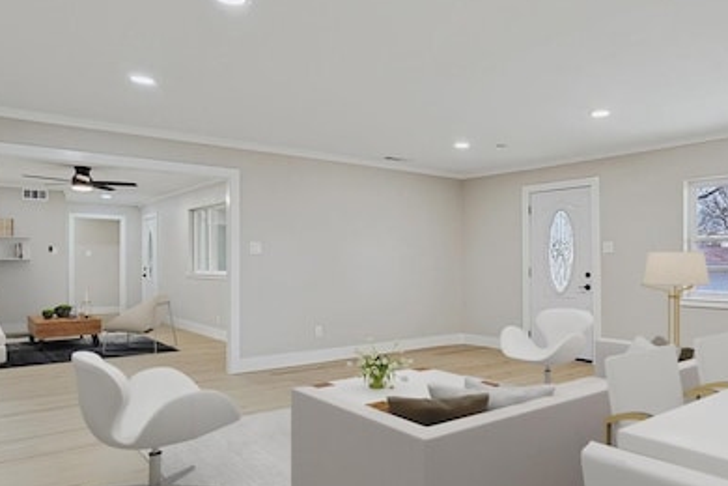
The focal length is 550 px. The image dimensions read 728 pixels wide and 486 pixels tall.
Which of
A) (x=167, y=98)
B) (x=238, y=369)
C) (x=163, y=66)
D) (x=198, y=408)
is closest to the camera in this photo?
(x=198, y=408)

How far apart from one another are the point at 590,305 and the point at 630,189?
4.56 ft

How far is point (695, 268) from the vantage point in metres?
3.49

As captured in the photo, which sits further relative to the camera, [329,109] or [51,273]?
[51,273]

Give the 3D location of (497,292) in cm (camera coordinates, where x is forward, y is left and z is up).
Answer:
(731, -183, -67)

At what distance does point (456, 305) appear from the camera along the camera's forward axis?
7.80 m

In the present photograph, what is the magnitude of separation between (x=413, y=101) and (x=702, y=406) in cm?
322

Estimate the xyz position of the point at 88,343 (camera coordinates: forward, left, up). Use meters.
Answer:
(8.42, 3.84, -1.44)

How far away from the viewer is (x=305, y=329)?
21.2 feet

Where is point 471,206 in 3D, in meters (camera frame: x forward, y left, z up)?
(7.76, -1.56, 0.51)

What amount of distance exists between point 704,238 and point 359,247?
12.7 ft

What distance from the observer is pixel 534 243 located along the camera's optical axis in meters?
6.84

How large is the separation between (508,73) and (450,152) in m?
2.65

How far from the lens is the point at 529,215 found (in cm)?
692

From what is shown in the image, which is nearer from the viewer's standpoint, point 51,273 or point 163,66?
point 163,66

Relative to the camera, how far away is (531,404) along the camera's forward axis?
2.10 meters

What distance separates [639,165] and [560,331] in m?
2.13

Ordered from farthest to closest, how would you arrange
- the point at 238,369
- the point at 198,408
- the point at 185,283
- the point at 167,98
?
the point at 185,283, the point at 238,369, the point at 167,98, the point at 198,408

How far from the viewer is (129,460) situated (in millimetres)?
3484

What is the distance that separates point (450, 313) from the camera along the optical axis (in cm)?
773

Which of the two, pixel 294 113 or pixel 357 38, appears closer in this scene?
pixel 357 38

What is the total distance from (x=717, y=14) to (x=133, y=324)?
6.91m

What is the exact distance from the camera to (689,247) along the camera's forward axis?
17.3 ft
